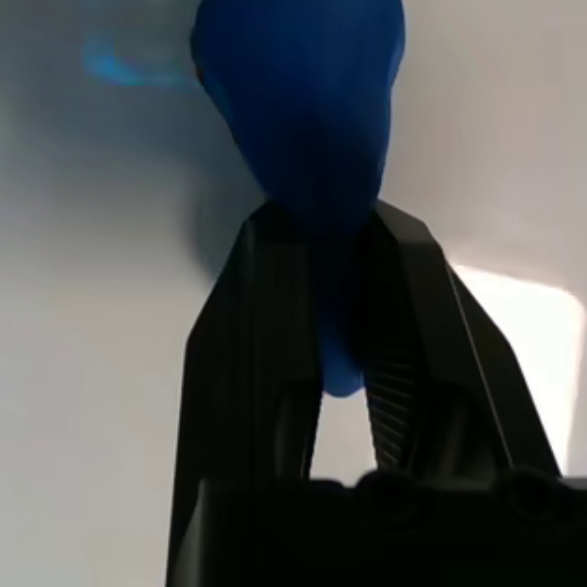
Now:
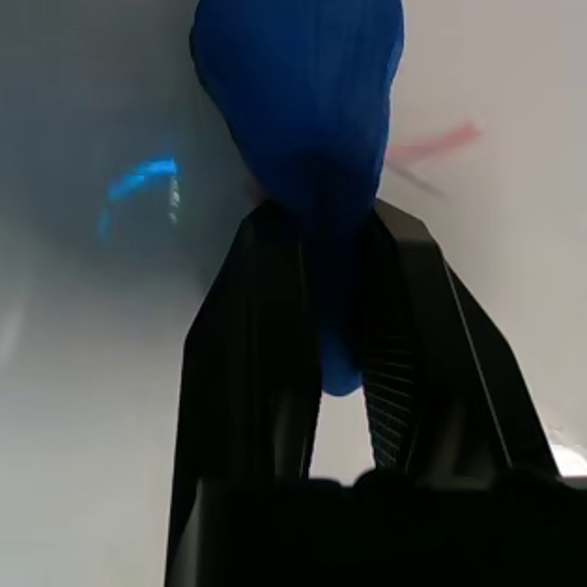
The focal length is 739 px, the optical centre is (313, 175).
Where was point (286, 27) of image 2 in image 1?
moved
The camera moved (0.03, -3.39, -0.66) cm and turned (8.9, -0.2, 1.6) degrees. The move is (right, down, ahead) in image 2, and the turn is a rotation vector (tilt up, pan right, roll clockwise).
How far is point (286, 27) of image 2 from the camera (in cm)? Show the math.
In image 1: it moved, so can't triangulate
Depth by eye ≈ 12.1 cm
